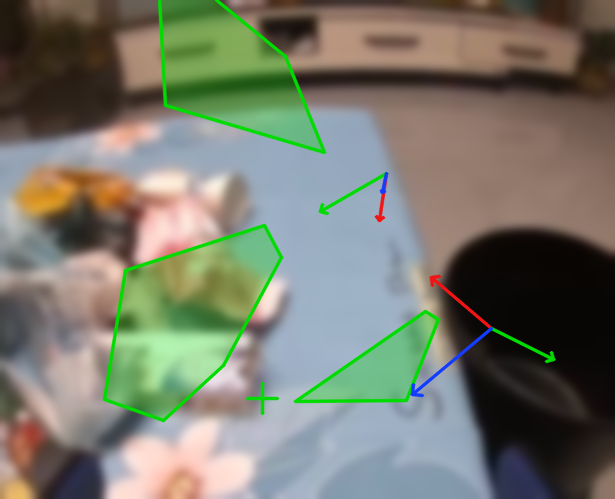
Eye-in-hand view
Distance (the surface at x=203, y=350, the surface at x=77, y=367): 80 mm
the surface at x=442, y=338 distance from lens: 320 mm
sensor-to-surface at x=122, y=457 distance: 256 mm
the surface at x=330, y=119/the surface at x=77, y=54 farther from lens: the surface at x=77, y=54
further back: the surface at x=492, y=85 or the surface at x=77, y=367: the surface at x=492, y=85
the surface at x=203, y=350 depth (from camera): 282 mm
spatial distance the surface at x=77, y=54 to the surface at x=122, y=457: 2097 mm
